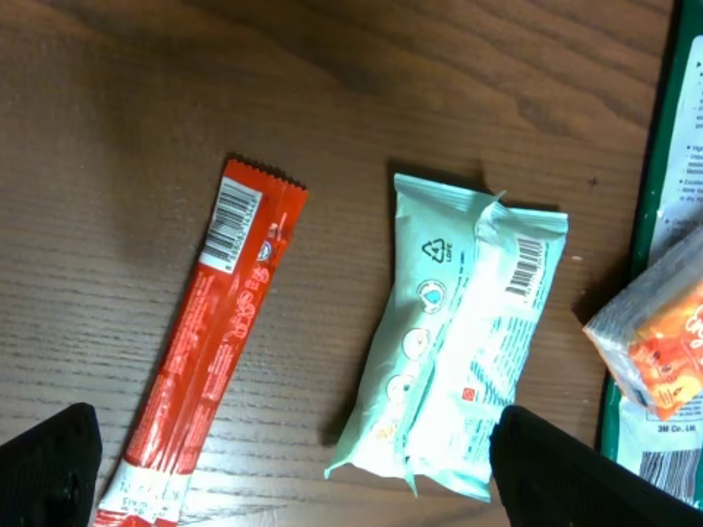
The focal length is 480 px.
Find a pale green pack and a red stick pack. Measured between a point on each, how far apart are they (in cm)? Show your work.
Pale green pack: pixel (479, 249), depth ≈ 18.2 cm
Red stick pack: pixel (261, 199), depth ≈ 18.0 cm
Gap across the image ≈ 8.5 cm
Depth gap = 18.2 - 18.0 = 0.2 cm
Straight-line distance = √(gap across the image² + depth gap²) = √(8.5² + 0.2²) = 8.5 cm
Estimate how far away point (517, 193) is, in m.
0.209
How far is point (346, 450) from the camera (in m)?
0.195
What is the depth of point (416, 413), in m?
0.193
